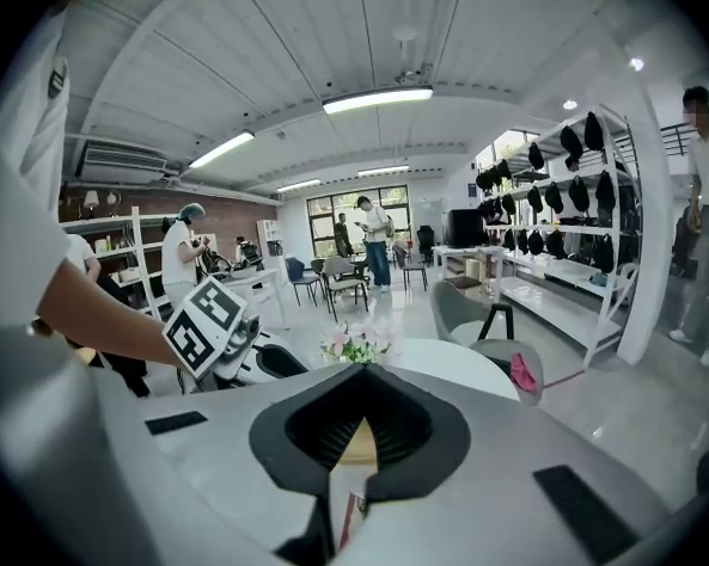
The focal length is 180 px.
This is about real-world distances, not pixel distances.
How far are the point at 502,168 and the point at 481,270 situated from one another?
1.513 meters

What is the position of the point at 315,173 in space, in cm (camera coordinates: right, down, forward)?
(-106.7, -285.9, 427.2)

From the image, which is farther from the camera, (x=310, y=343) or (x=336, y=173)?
(x=336, y=173)

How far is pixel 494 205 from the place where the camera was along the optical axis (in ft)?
6.332

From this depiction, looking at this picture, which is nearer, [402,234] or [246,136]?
[246,136]

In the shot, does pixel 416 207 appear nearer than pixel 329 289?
No

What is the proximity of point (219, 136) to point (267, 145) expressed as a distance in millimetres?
886

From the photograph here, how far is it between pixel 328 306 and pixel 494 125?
4.373m

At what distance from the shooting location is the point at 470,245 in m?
2.079

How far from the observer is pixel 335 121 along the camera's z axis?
89.81 inches

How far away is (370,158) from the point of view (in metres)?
3.534

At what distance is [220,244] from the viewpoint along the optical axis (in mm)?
3989

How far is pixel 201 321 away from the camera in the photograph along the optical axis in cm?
14.7

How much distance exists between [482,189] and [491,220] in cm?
48.4

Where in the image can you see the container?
[356,445]

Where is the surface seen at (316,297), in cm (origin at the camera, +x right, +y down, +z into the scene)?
(-73.5, 28.8, 344.9)

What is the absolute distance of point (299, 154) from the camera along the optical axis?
330.1 centimetres

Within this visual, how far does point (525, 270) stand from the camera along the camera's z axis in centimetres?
229.4
